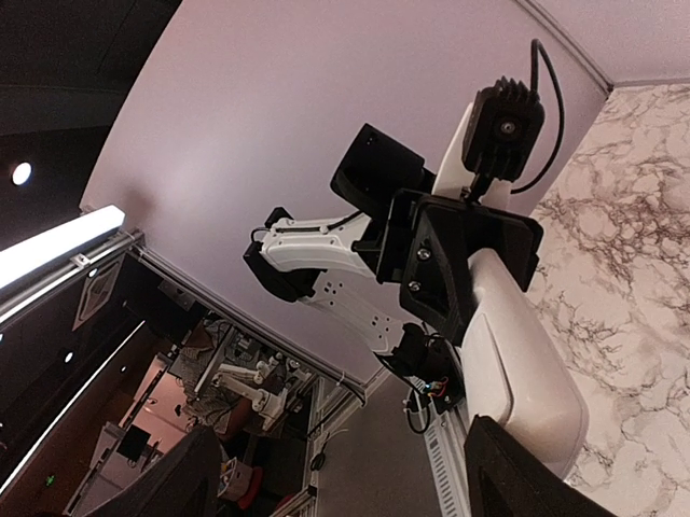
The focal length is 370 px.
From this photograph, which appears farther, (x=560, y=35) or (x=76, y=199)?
(x=76, y=199)

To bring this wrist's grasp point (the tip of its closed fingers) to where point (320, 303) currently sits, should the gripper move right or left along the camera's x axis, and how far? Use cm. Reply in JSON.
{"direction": "left", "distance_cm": 2.7}

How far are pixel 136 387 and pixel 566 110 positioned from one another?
5.899m

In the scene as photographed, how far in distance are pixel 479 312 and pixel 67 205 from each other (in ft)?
12.652

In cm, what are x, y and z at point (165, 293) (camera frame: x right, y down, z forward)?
(-48.8, 10.8, 98.4)

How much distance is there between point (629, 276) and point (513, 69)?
54.9 cm

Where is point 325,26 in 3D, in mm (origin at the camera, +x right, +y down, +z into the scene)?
(-25, -495, 698)

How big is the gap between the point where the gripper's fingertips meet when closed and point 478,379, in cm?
5.5

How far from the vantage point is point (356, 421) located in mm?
884

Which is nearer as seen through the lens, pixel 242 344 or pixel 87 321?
pixel 242 344

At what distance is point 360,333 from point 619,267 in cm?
43.4

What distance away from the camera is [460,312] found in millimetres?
155

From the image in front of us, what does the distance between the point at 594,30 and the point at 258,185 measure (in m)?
0.840

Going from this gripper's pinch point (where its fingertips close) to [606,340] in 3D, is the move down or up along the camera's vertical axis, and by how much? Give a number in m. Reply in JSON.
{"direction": "down", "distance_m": 0.062}

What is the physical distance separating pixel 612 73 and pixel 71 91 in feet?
10.186

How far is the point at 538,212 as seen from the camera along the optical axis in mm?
712

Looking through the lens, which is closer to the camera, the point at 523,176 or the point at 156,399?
the point at 523,176

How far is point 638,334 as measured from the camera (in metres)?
0.352

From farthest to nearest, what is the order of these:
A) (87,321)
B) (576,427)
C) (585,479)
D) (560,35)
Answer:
1. (87,321)
2. (560,35)
3. (585,479)
4. (576,427)

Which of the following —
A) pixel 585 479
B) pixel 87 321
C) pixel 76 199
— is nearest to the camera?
pixel 585 479

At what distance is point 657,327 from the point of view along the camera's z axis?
1.079 ft

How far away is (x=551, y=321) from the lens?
51.7 cm

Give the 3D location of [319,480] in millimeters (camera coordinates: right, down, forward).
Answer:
(-43, 580, 840)

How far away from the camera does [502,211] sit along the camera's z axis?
0.736 ft

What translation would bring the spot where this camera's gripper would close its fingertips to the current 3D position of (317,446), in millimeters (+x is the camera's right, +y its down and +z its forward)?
(-57, 497, 882)

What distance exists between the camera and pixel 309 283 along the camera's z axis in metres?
0.567

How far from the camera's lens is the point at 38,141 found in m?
2.186
